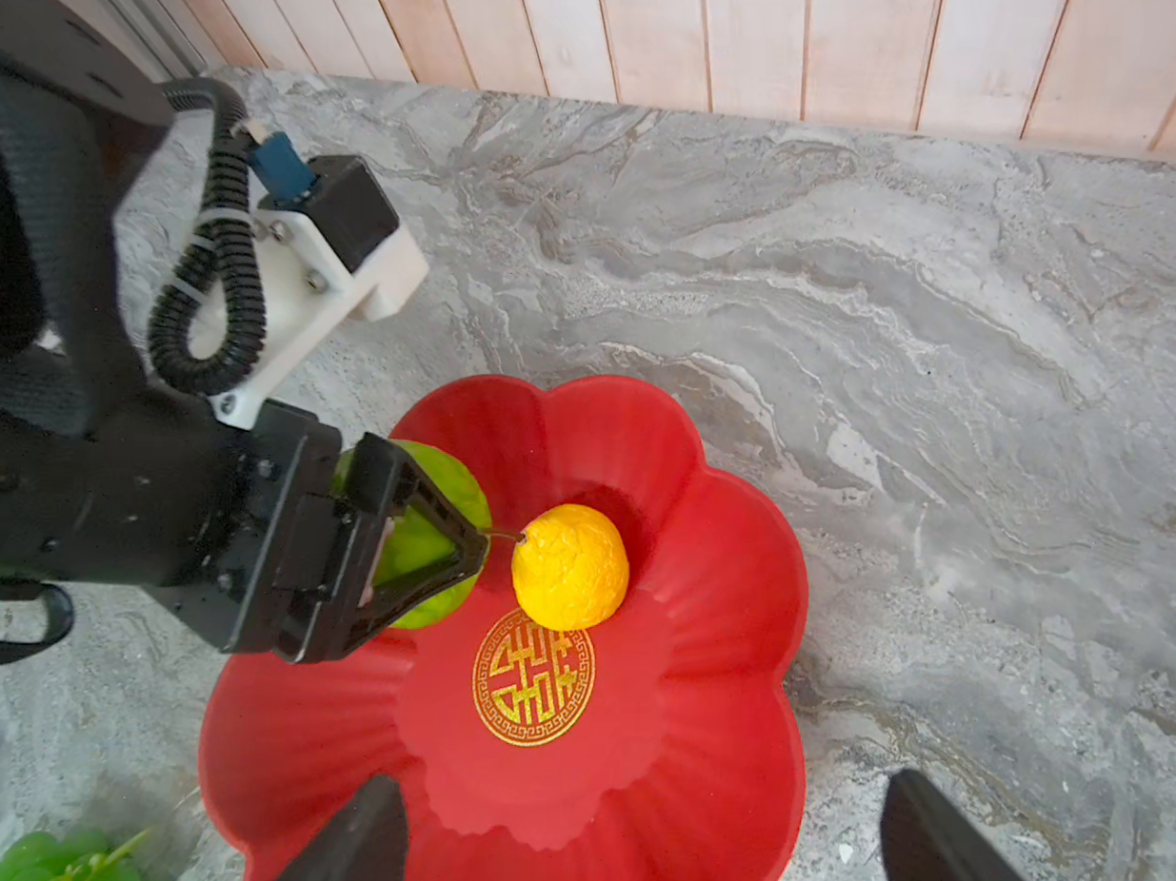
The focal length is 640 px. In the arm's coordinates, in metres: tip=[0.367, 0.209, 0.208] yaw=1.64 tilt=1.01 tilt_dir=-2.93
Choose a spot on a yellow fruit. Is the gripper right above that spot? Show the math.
Yellow fruit: at (570, 567)
Where the gripper would land: (726, 827)
Error right in the picture ≈ -0.057 m
Error up in the picture ≈ 0.090 m
Picture right, in the arm's axes = (cos(yaw), sin(yaw)) = (cos(1.64), sin(1.64)) = (-0.069, 0.998)
Picture up, in the arm's axes = (-sin(yaw), cos(yaw)) = (-0.998, -0.069)
Move = error right * picture right + error up * picture up = -0.057 * (-0.069, 0.998) + 0.090 * (-0.998, -0.069) = (-0.086, -0.063) m
Target = tip + move = (0.367, 0.209) + (-0.086, -0.063) = (0.281, 0.146) m
Distance to move = sqrt((-0.086)^2 + (-0.063)^2) = 0.107 m
Lined up (within 0.02 m)? 0.107 >= 0.02, so no
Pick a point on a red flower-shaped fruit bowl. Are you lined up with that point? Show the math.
Red flower-shaped fruit bowl: at (596, 761)
Where the gripper would land: (726, 827)
Error right in the picture ≈ -0.057 m
Error up in the picture ≈ 0.025 m
Picture right, in the arm's axes = (cos(yaw), sin(yaw)) = (cos(1.64), sin(1.64)) = (-0.069, 0.998)
Picture up, in the arm's axes = (-sin(yaw), cos(yaw)) = (-0.998, -0.069)
Move = error right * picture right + error up * picture up = -0.057 * (-0.069, 0.998) + 0.025 * (-0.998, -0.069) = (-0.021, -0.059) m
Target = tip + move = (0.367, 0.209) + (-0.021, -0.059) = (0.346, 0.150) m
Distance to move = sqrt((-0.021)^2 + (-0.059)^2) = 0.063 m
Lined up (within 0.02 m)? 0.063 >= 0.02, so no
